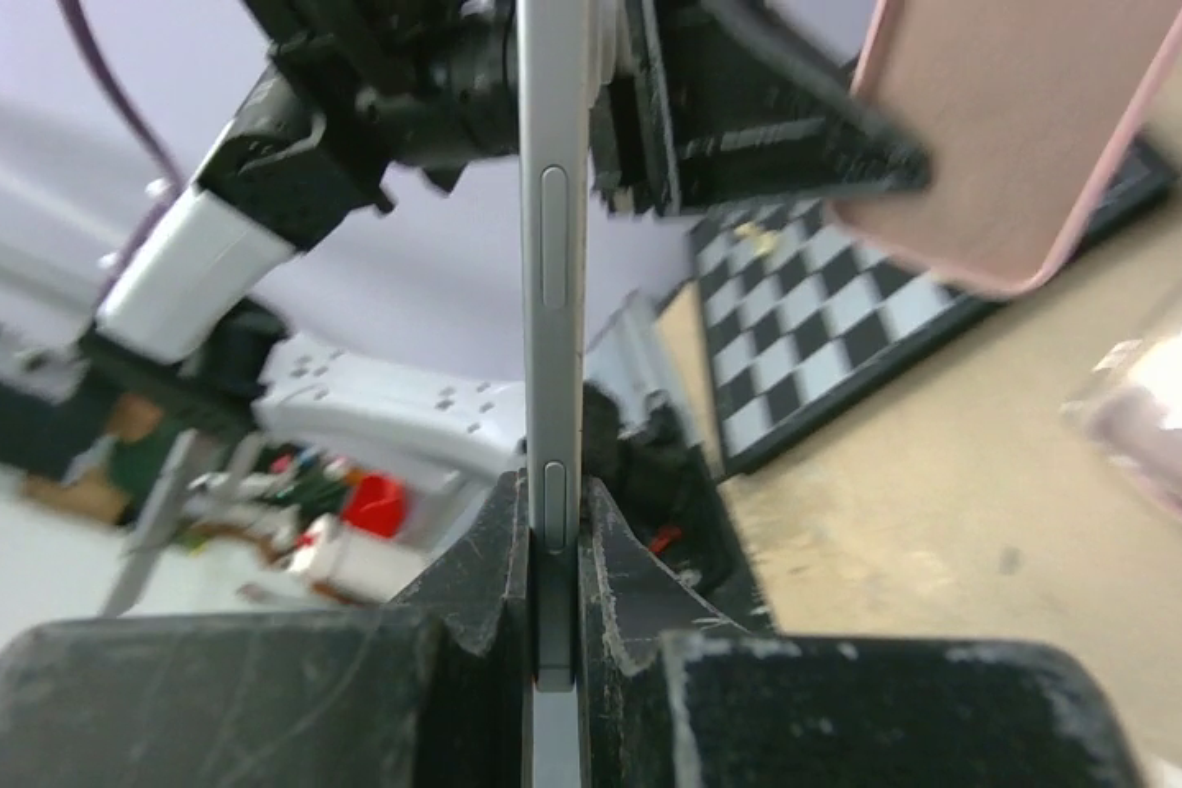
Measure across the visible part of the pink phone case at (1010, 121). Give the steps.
True size: about 7.4 cm
Endpoints: (857, 71), (1121, 157)
Size in pixels = sqrt((1121 - 857)^2 + (157 - 71)^2) = 278 px
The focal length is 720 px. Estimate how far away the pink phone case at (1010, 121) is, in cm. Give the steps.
Depth = focal length * true size / size in pixels = 720 * 7.4 / 278 = 19.2 cm
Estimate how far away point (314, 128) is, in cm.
27.9
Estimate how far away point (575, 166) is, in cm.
8.3
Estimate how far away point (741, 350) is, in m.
0.568
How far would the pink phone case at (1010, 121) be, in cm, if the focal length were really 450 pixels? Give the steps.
Depth = focal length * true size / size in pixels = 450 * 7.4 / 278 = 12.0 cm
